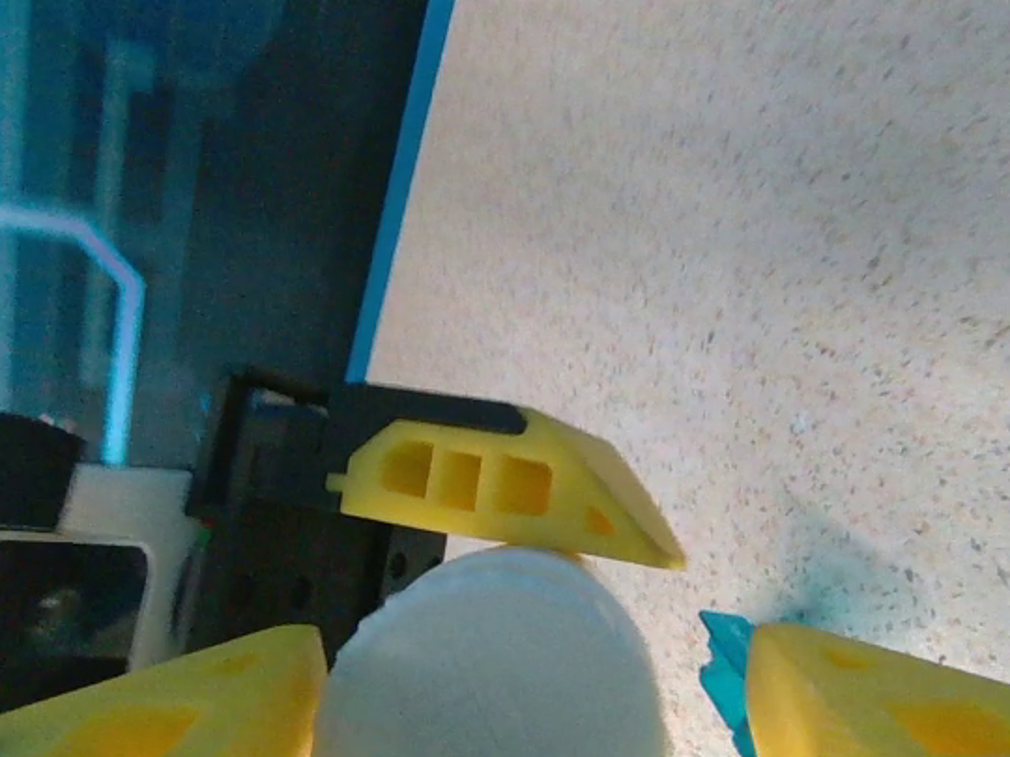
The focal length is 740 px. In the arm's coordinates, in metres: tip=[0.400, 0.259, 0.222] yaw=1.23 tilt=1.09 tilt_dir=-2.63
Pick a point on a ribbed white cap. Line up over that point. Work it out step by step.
Ribbed white cap: pixel (494, 699)
Where the gripper would land: (535, 660)
Offset right in the image ≈ 0.009 m (measured parallel to the ground, though from here the point appears left of the landing spot)
Offset up in the image ≈ -0.001 m
Image right, in the arm's axes = (cos(yaw), sin(yaw)) = (cos(1.23), sin(1.23)) = (0.334, 0.942)
Image up, in the arm's axes = (-sin(yaw), cos(yaw)) = (-0.942, 0.334)
Move = offset right × image right + offset up × image up = 0.009 × (0.334, 0.942) + (-0.001) × (-0.942, 0.334) = (0.004, 0.008) m
New position = tip + move = (0.400, 0.259) + (0.004, 0.008) = (0.404, 0.267) m
Distance to move = √(0.004² + 0.008²) = 0.009 m
Lined up to begin with (within 0.02 m)? 0.009 < 0.02, so yes
